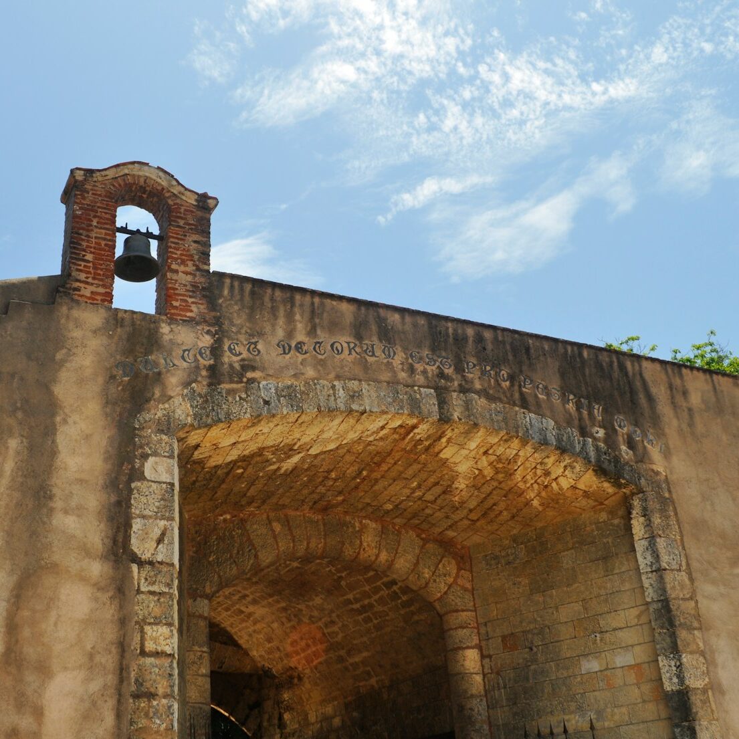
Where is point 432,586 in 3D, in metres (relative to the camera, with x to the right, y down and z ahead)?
(0.53, 1.83, 8.27)

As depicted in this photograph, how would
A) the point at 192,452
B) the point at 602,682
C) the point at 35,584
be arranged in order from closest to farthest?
the point at 35,584
the point at 192,452
the point at 602,682

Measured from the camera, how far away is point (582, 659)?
7.49 meters

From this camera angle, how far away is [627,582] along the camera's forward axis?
291 inches

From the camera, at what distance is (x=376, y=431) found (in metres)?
6.72

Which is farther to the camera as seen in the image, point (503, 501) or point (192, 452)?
point (503, 501)

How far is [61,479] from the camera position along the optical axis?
5348 millimetres

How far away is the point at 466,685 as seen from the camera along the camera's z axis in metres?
7.96

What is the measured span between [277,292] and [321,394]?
2.59ft

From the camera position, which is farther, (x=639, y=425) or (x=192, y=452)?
(x=639, y=425)

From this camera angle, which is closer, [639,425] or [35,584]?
[35,584]

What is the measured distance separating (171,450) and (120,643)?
113cm

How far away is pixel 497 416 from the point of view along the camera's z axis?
697 centimetres

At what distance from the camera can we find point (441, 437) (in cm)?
693

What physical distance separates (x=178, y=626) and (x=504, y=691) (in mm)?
3504

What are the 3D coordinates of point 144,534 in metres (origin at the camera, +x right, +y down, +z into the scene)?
(-1.24, 0.90, 5.39)

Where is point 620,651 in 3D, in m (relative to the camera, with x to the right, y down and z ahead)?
(1.87, 2.10, 7.29)

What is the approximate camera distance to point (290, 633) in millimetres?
9250

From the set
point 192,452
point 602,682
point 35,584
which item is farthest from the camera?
point 602,682

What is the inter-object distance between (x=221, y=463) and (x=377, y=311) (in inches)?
59.9

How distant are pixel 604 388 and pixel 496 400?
1.18 metres

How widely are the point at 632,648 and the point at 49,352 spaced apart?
4.63 metres

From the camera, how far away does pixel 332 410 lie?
20.7 feet
